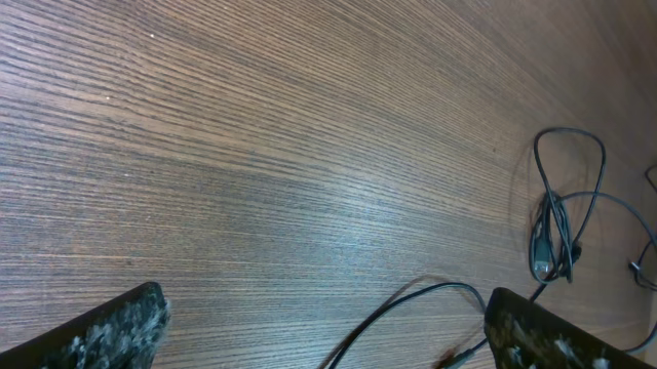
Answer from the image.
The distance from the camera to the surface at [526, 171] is 331 mm.
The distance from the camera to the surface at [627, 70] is 482 mm.
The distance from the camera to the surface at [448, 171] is 261 mm.
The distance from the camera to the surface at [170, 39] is 146 mm.
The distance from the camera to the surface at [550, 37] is 344 mm.
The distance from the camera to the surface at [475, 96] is 276 mm.
